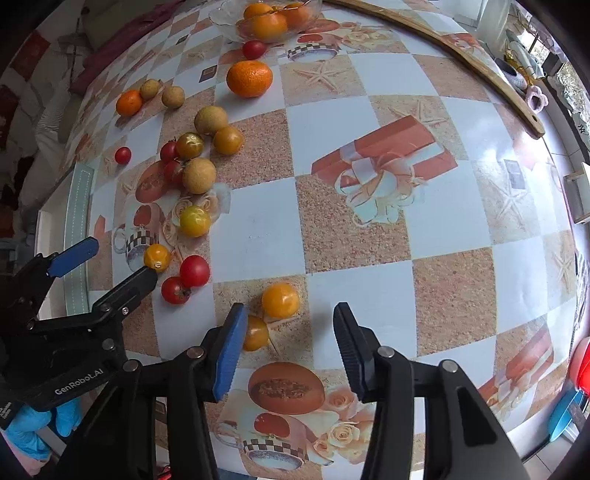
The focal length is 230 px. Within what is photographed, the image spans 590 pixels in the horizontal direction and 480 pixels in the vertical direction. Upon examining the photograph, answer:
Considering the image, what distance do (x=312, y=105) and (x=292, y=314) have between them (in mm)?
151

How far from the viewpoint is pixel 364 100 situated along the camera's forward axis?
0.139m

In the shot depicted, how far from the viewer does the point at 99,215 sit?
19.8 centimetres

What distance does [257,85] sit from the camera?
14.1 centimetres

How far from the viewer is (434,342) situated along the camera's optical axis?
0.114 m

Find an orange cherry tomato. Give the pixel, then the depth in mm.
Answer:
(280, 300), 125 mm

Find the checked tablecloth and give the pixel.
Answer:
(369, 259)

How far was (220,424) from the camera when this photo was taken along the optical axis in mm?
136

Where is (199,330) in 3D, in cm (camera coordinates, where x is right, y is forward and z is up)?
(-6.6, 15.1, -5.8)

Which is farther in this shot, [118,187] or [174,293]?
[118,187]

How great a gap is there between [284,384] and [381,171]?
154 millimetres

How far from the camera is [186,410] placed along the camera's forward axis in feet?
0.154

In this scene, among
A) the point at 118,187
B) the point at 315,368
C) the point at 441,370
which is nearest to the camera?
the point at 441,370

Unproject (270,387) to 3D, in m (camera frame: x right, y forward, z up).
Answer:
(-0.013, 0.135, -0.092)

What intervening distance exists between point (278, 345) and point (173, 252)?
0.349 ft

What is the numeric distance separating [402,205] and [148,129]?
260 mm

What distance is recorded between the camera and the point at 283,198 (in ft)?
0.477

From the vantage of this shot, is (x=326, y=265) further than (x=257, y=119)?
No

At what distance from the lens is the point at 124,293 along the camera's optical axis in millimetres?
108
